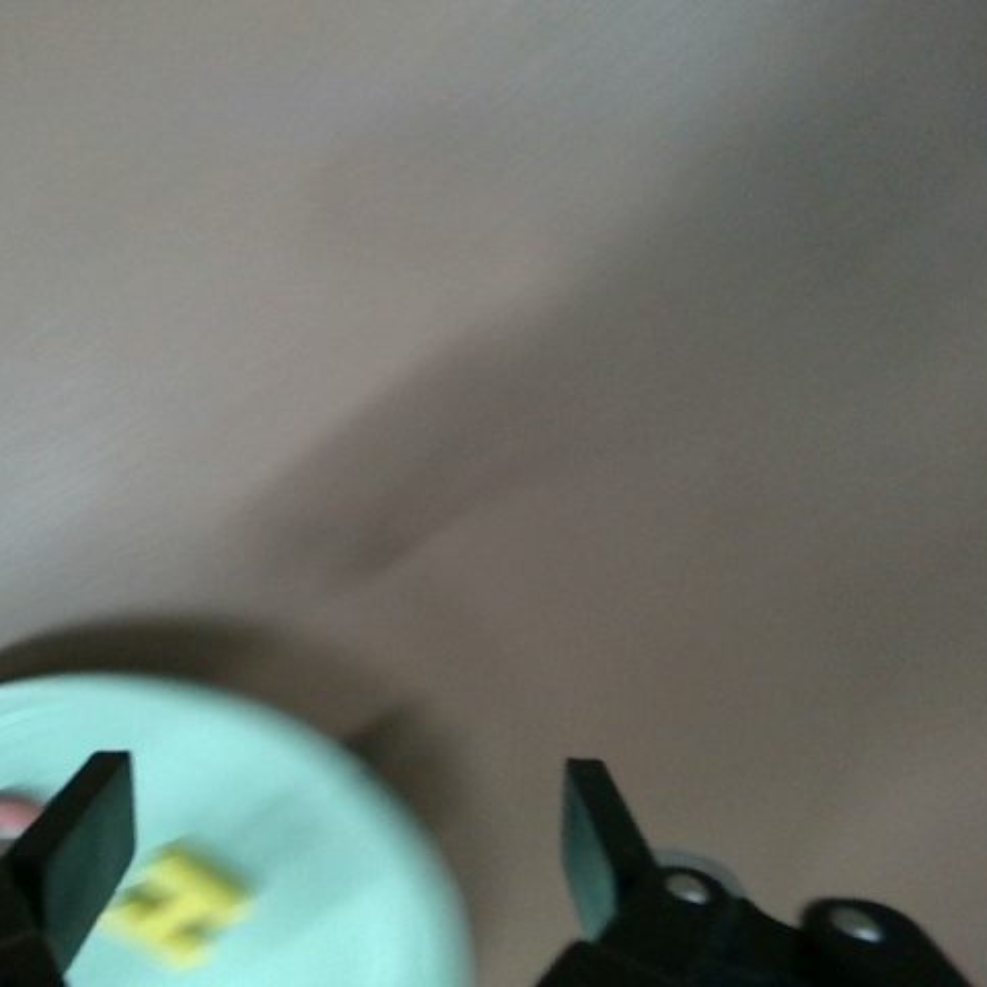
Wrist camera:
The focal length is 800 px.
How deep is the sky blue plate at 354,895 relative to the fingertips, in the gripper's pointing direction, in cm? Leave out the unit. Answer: 7.4
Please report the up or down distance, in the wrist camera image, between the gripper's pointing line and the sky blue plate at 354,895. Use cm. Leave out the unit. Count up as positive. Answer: -6.5
